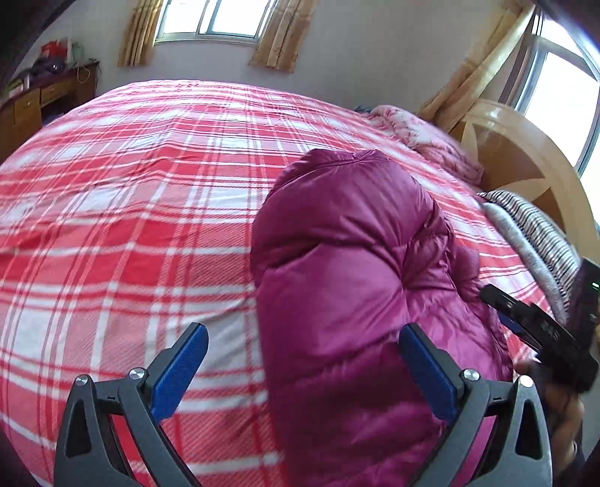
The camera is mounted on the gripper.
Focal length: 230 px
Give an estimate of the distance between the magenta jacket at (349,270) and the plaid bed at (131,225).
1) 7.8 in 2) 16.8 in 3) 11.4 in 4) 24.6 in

1)

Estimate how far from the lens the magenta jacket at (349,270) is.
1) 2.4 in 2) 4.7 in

2)

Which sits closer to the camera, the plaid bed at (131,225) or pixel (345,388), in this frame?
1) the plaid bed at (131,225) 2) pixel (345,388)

2)

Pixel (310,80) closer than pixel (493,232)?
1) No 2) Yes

1)

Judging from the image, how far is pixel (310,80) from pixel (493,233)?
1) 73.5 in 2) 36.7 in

1)

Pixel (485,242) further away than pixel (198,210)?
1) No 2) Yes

2)

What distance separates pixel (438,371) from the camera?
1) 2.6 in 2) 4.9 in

1)

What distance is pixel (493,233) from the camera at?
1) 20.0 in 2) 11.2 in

1)

